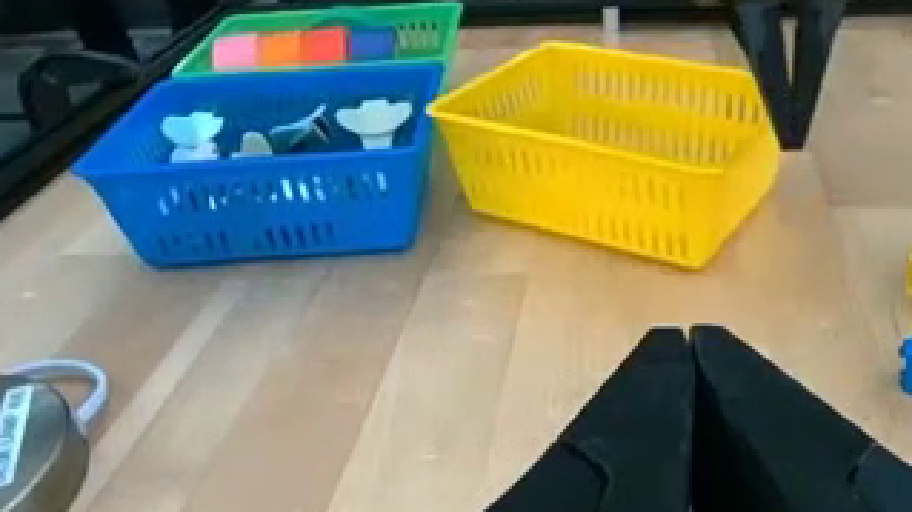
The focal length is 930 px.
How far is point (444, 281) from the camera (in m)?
0.406
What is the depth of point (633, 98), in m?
0.513
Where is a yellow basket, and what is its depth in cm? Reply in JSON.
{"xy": [576, 164], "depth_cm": 40.4}
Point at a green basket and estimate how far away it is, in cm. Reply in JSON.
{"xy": [424, 24], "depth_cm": 58.7}
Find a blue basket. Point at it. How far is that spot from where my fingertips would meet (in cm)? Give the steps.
Where the fingertips would meet: pixel (679, 369), depth ≈ 11.0 cm
Blue basket: pixel (330, 201), depth ≈ 41.1 cm
Forward = object depth - fingertip depth = 41.1 - 11.0 = 30.1 cm
Right of the fingertips ≈ -12.7 cm
Down from the fingertips ≈ -2.2 cm
Total distance = sqrt(forward^2 + right^2 + down^2) = sqrt(30.1^2 + (-12.7)^2 + (-2.2)^2) = 32.7 cm
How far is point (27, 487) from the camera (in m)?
0.281
